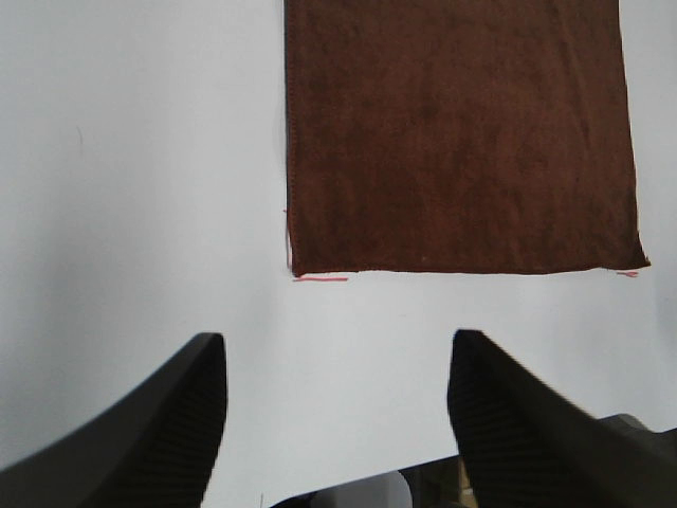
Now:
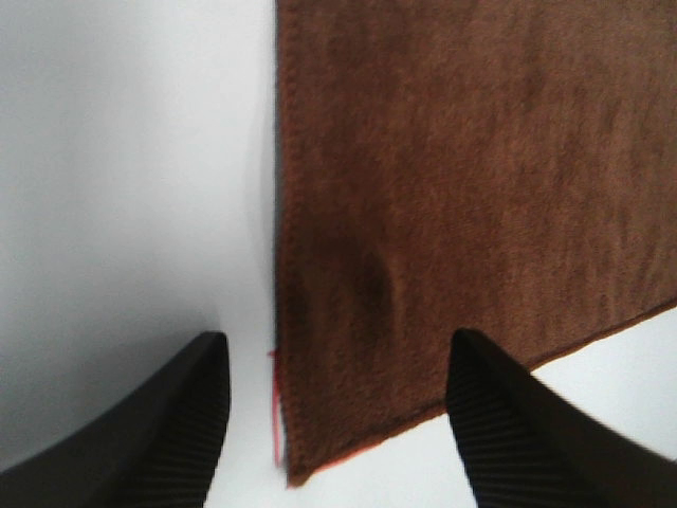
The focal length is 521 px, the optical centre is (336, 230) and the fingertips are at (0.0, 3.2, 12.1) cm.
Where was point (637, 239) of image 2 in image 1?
[533, 214]
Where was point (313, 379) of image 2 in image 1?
[305, 227]
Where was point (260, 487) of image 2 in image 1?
[279, 274]
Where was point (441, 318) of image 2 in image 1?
[379, 221]
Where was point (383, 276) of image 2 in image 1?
[342, 188]
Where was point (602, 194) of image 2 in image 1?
[494, 179]
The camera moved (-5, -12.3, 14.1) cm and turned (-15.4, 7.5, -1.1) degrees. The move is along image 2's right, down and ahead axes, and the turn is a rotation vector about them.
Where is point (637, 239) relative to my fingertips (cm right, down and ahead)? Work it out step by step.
Same point in image 1: (533, 214)
Lens distortion: small
Corrected for the turn = (533, 214) rotated by (15.4, -7.5, 1.1) degrees = (466, 76)
Shift in x = 466 - 637 = -171 px
Pixels from centre = 466 - 336 = 130 px
Depth = (focal length × move right - pixels from centre × move ahead) / shift = (521 × (-5) - 130 × 14.1) / (-171) = (-2605 - 1833) / (-171) = -4438 / (-171) = 26.0 cm
Right of the camera ≈ 14.9 cm
Down from the camera ≈ 0.4 cm
From the fingertips = (right, down, depth) - fingertips = (14.9, 0.4, 26.0) - (0.0, 3.2, 12.1) = (14.9, -2.8, 13.9) cm
Between the fingers? no
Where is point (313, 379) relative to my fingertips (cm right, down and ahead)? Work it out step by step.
Same point in image 1: (305, 227)
Lens distortion: small
Corrected for the turn = (305, 227) rotated by (15.4, -7.5, 1.1) degrees = (234, 80)
Shift in y = 80 - 379 = -299 px
Pixels from centre = 80 - 230 = -150 px
Depth = (focal length × move down - pixels from centre × move ahead) / shift = (521 × (-12.3) - (-150) × 14.1) / (-299) = (-6408.3 - (-2115)) / (-299) = -4293.3 / (-299) = 14.4 cm
Right of the camera = (x - centre x) × depth / focal length = (313 - 336) × 14.4 / 521 = -0.6 cm
Down from the camera = (y - centre y) × depth / focal length = (379 - 230) × 14.4 / 521 = 4.1 cm
From the fingertips = (right, down, depth) - fingertips = (-0.6, 4.1, 14.4) - (0.0, 3.2, 12.1) = (-0.6, 0.9, 2.3) cm
Between the fingers? no
